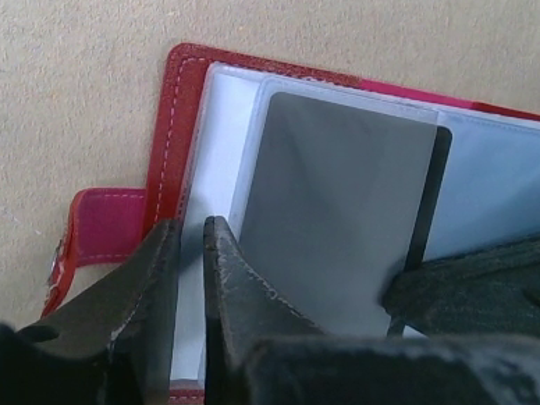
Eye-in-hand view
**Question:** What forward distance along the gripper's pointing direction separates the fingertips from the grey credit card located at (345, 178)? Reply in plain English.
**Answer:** About 1.8 cm along the axis.

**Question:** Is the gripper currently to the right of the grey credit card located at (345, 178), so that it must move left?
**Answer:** Nope.

